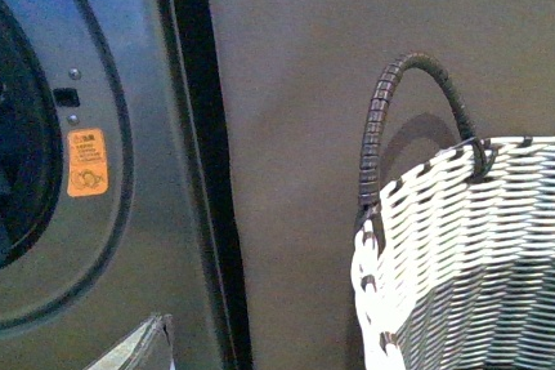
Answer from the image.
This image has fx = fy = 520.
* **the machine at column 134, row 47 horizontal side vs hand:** Left.
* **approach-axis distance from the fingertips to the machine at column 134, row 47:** 31 cm.
